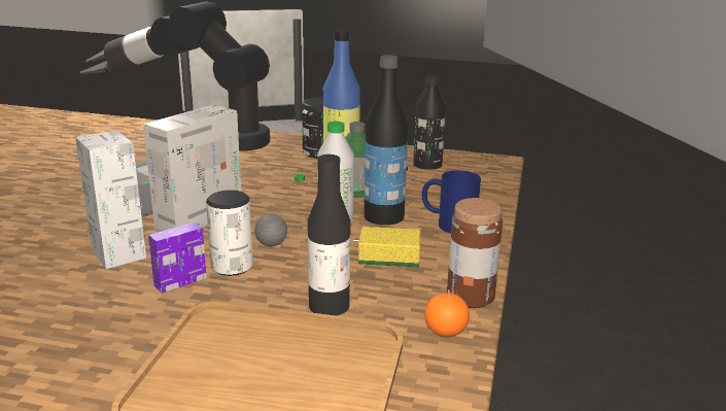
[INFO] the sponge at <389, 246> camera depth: 45.5 inches
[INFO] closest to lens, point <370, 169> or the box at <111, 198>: the box at <111, 198>
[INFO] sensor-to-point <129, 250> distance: 45.6 inches
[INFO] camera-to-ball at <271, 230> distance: 47.0 inches
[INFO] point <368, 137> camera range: 49.6 inches
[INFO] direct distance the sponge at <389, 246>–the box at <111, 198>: 17.2 inches
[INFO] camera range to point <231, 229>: 43.1 inches
